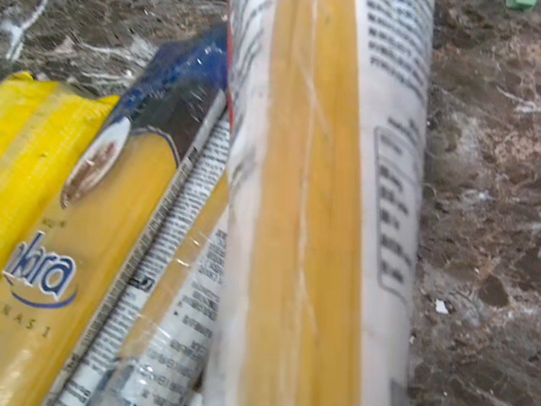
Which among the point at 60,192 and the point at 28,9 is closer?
the point at 60,192

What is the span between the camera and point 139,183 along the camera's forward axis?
20.6cm

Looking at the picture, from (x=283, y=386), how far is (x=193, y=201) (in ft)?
0.51

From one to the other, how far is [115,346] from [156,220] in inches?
2.24

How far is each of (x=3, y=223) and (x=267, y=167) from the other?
0.19 metres

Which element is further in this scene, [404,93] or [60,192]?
[60,192]

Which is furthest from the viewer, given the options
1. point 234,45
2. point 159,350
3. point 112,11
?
point 112,11

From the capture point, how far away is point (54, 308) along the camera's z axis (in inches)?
7.18

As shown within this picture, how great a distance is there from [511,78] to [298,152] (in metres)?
0.26

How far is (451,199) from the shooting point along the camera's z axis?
0.816 feet

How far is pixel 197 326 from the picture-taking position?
0.641 feet

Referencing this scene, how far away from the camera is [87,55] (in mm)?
320

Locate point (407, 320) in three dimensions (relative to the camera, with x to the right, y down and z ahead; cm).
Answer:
(2.6, 2.1, 7.8)

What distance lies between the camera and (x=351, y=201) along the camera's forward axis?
0.09 meters

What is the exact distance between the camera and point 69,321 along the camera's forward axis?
0.18 metres

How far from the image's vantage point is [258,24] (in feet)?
0.36

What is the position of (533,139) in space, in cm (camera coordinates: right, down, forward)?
(16.5, -3.6, 26.4)

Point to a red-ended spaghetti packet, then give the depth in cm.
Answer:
(317, 194), 8.6 cm
